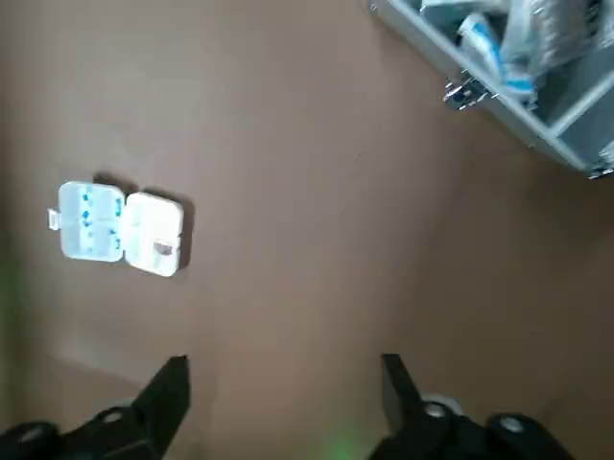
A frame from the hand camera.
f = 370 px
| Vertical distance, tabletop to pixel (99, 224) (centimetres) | 2.3 |
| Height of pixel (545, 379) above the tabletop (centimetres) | 0.0 |
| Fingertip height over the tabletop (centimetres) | 31.5 |
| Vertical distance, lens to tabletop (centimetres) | 43.5 |
